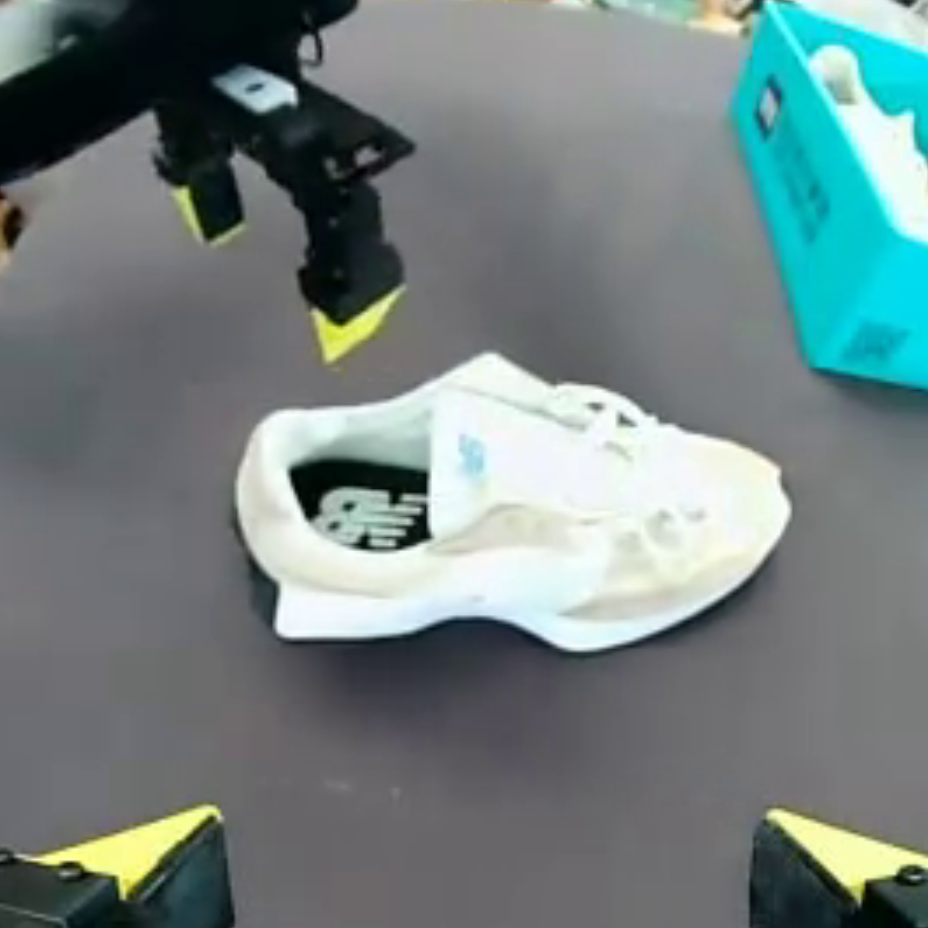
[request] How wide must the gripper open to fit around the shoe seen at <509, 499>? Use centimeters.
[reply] 12.0 cm
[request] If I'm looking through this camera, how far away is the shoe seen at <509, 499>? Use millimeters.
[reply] 309 mm
